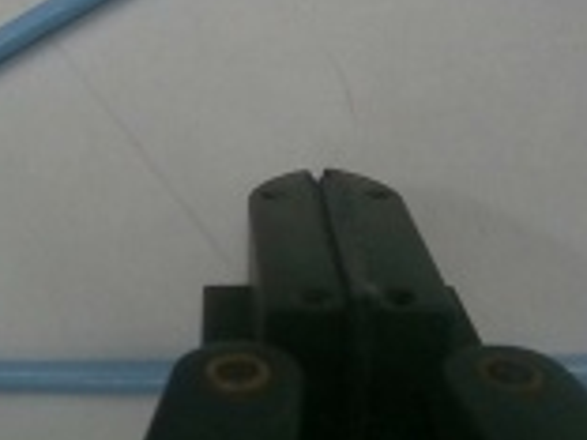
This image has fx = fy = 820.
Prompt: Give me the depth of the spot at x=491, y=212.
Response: The depth is 11.1 centimetres.

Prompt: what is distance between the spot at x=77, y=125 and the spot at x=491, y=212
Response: roughly 6.5 centimetres

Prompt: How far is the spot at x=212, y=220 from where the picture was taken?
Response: Somewhere near 12.0 centimetres.

